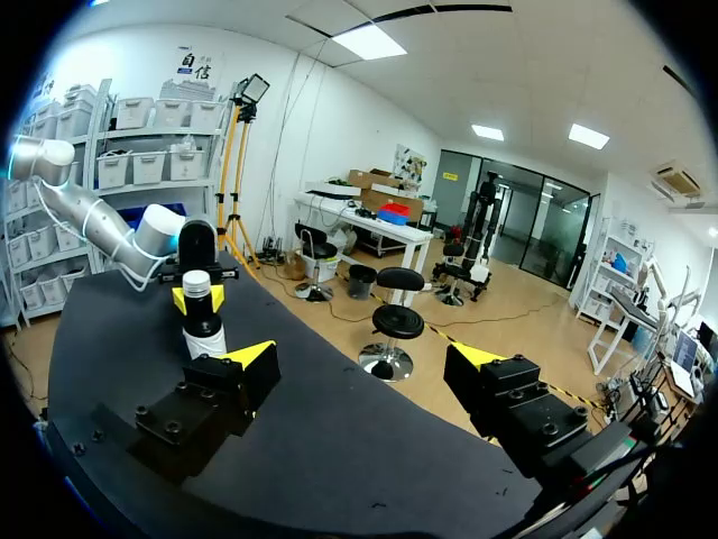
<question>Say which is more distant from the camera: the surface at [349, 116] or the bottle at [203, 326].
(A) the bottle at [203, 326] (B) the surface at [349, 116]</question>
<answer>B</answer>
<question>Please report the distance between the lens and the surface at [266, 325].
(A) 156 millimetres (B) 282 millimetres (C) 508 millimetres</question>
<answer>C</answer>
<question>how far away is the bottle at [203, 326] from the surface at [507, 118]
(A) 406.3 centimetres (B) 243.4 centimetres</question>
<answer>A</answer>
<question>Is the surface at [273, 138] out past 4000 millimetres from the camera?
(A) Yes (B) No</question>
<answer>B</answer>
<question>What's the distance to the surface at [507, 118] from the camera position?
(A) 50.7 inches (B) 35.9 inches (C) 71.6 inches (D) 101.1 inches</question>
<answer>D</answer>
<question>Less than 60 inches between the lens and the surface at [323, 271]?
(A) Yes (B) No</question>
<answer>B</answer>
